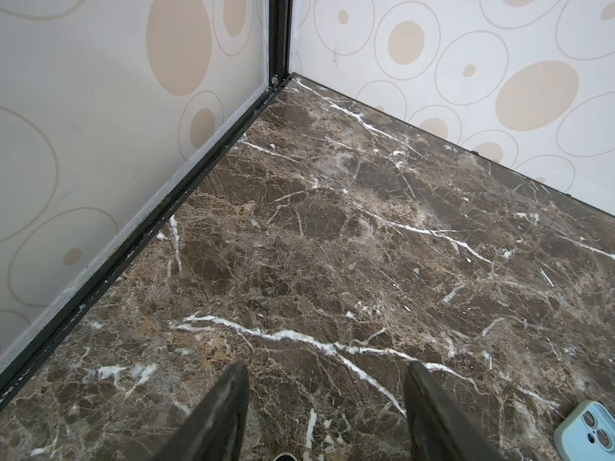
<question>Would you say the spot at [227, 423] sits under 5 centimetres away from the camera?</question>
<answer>no</answer>
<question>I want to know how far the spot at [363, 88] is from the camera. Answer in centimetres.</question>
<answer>Close to 48.9 centimetres.</answer>
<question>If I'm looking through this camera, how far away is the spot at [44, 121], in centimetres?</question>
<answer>About 22.1 centimetres.</answer>
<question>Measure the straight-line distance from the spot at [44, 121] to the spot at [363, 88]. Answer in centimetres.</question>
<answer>It's about 45.0 centimetres.</answer>
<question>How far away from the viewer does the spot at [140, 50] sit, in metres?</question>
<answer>Roughly 0.269 metres from the viewpoint.</answer>
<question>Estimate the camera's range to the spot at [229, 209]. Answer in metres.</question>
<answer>Roughly 0.324 metres from the viewpoint.</answer>
